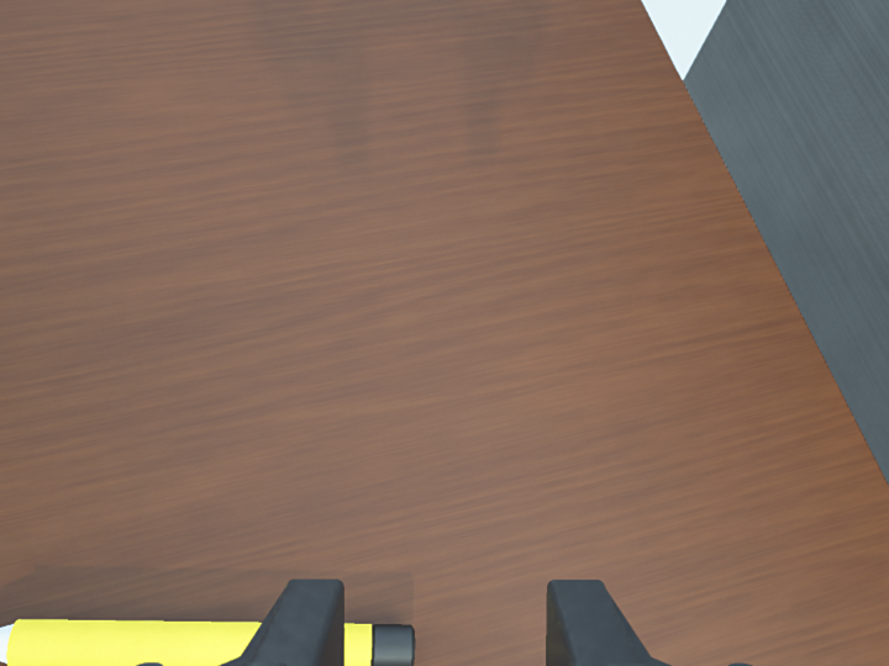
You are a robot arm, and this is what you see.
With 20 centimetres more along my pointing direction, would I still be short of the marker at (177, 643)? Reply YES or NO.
NO
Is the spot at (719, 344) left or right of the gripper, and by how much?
right by 10.0 centimetres
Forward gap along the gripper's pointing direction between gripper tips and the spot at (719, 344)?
16.7 centimetres
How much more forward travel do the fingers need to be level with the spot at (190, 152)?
18.1 centimetres
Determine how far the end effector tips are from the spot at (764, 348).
20.8 centimetres
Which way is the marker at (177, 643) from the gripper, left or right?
left
